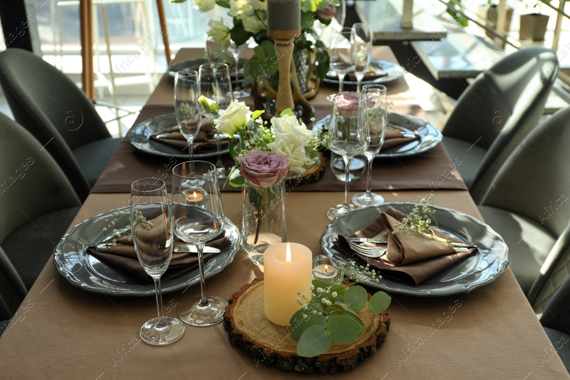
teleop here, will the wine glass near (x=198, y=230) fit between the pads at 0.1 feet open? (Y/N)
N
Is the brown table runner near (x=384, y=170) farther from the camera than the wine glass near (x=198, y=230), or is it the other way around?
the brown table runner
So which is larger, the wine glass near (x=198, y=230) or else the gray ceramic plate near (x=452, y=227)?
the gray ceramic plate
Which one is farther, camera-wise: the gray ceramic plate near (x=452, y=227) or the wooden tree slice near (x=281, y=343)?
the gray ceramic plate
